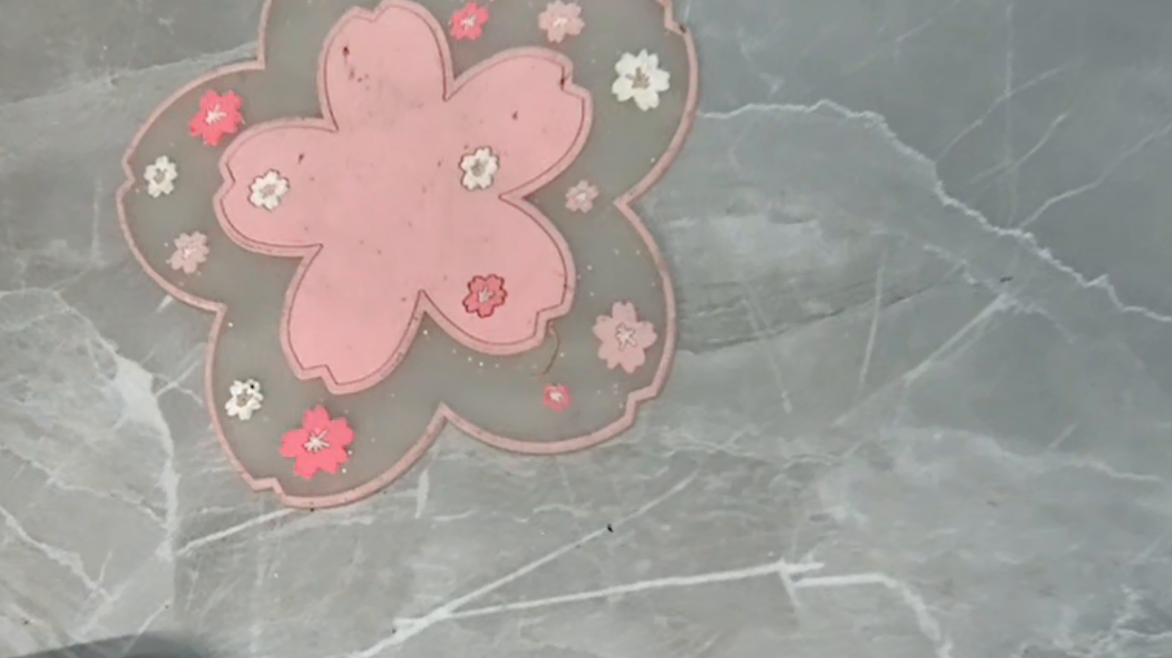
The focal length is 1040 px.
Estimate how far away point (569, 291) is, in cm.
25.8
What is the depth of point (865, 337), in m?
0.244
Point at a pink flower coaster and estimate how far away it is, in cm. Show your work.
Pixel: (379, 192)
Edge pixels: (123, 184), (649, 232)
Apparent size = sqrt((649 - 123)**2 + (232 - 184)**2) = 528 px
Actual size ~ 14.3 cm
Depth = focal length * actual size / apparent size = 1040 * 14.3 / 528 = 28.2 cm
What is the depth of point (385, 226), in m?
0.271
